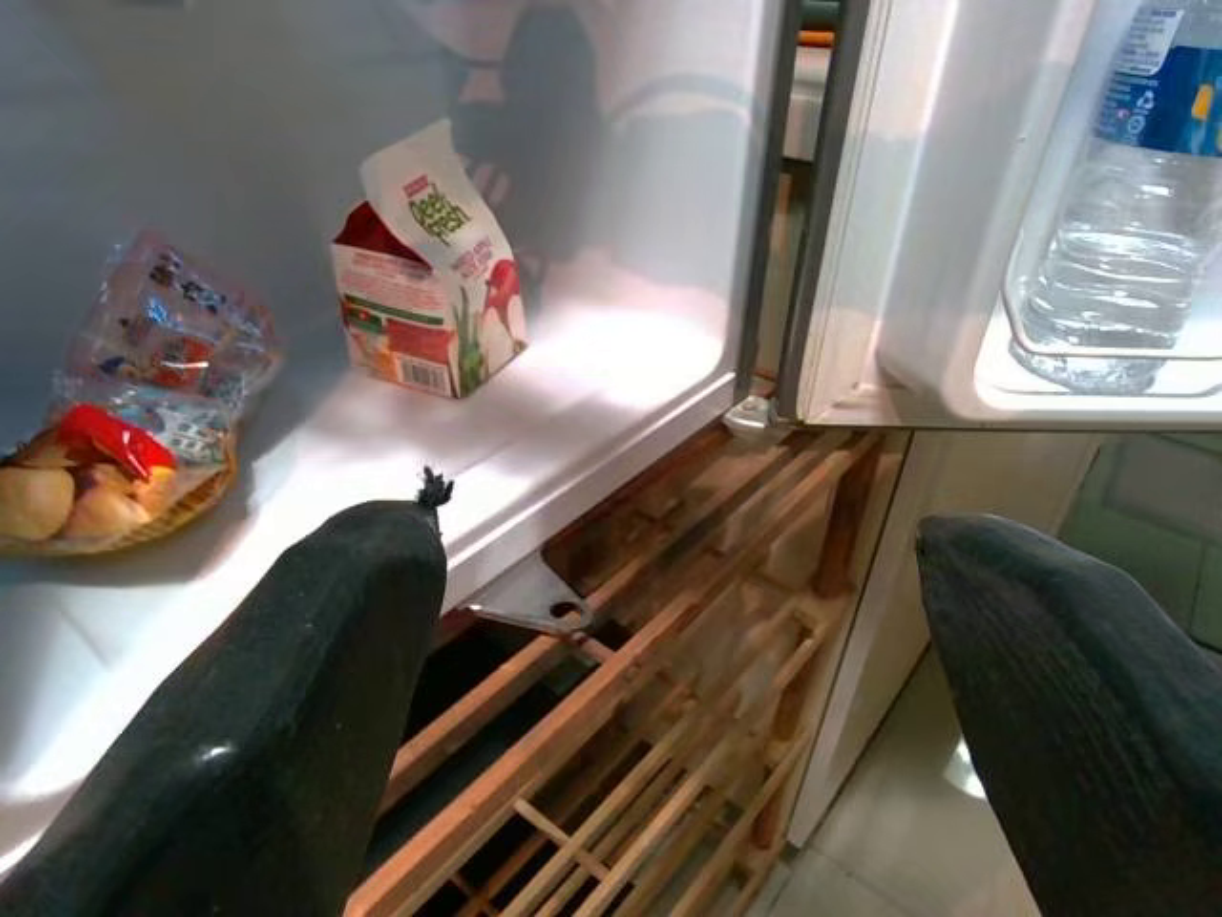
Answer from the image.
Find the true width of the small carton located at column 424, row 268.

8.7 centimeters

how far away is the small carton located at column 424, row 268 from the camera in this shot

33.4 centimeters

